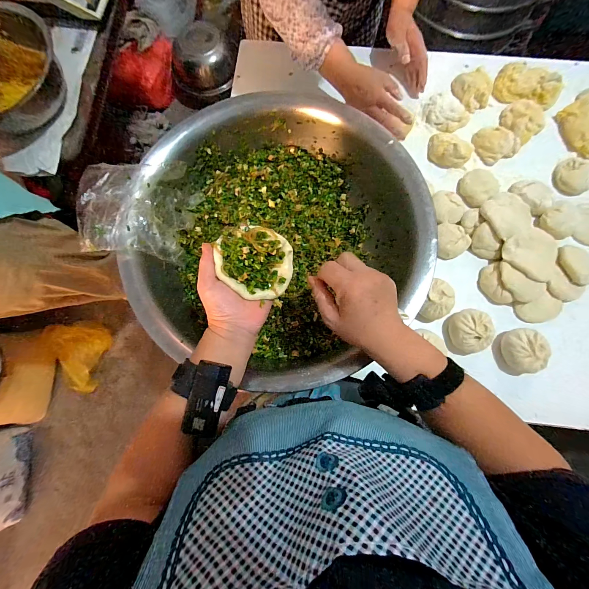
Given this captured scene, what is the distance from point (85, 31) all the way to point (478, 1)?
1.453m

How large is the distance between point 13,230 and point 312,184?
0.556 meters

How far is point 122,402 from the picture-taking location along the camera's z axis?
1.265 metres

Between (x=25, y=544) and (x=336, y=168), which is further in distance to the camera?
(x=25, y=544)

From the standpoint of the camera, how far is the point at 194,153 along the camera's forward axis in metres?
0.475

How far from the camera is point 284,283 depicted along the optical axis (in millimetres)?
356

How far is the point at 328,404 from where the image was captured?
0.286m

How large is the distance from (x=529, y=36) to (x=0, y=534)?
117.84 inches

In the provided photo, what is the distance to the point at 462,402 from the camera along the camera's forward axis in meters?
0.281

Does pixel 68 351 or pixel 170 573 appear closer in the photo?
pixel 170 573

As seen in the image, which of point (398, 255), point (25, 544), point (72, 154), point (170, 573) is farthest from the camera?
point (25, 544)

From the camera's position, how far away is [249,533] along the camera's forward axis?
0.185 metres

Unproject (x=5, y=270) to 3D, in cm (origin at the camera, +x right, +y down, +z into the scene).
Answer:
(-53.7, -4.5, 51.8)

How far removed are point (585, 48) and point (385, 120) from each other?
2.139 m

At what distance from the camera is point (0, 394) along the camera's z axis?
3.315ft

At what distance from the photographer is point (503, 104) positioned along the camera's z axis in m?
0.607

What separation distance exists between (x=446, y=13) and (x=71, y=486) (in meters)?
2.564

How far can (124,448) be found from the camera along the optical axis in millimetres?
1278

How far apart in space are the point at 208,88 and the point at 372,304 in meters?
1.629

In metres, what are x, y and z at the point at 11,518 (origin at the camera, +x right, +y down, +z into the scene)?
(-1.103, 0.872, 1.085)

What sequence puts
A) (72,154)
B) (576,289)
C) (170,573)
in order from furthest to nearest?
1. (72,154)
2. (576,289)
3. (170,573)

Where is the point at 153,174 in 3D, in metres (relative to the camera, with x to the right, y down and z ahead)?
(-0.217, -0.185, 0.428)
